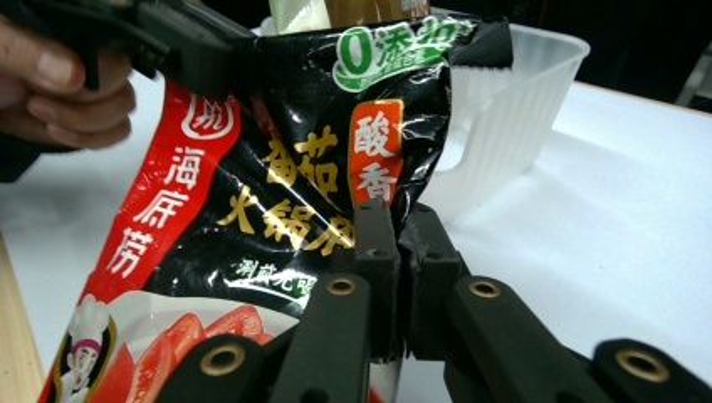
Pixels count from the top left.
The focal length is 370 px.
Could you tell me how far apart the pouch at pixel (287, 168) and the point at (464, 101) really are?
about 22.1 cm

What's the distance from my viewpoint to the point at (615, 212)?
about 24.5 cm

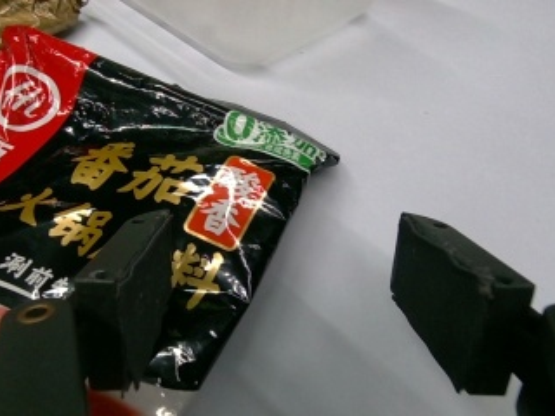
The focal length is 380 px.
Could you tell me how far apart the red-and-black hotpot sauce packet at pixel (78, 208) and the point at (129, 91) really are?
about 5.3 cm

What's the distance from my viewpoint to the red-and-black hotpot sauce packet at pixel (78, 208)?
about 11.4 cm

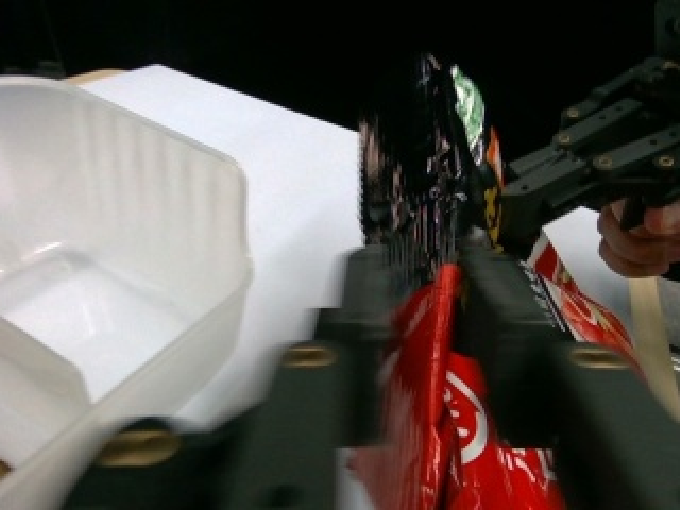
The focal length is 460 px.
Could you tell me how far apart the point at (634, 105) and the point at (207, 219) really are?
about 20.1 cm

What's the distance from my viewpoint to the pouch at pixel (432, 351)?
about 9.1 cm

